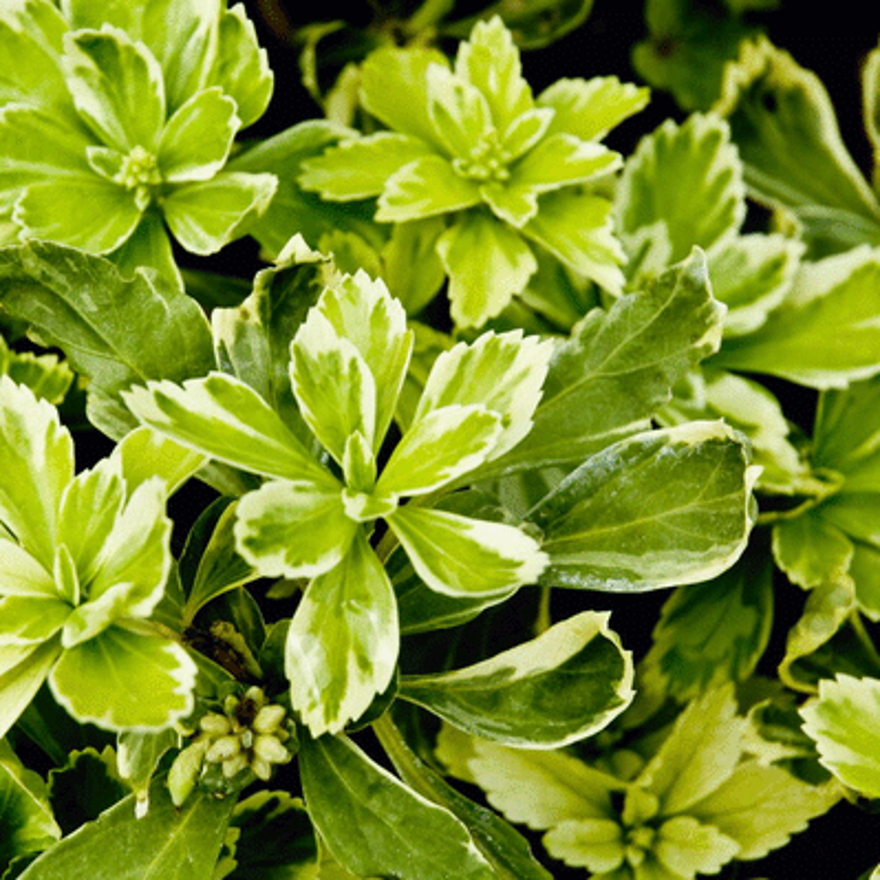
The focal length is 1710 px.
Jaw opening for the green leaf near (620, 369) (inches)? Digits only.
1.0

Length of the leaf near (534, 687) (longest side) (inches)? Digits only.
1.9

I need the width of the leaf near (534, 687). (in inches) Digits only.
0.9

Estimate the leaf rosette near (353, 481)'s real width, not how big it looks in the image. (in inches) Digits only.
3.4

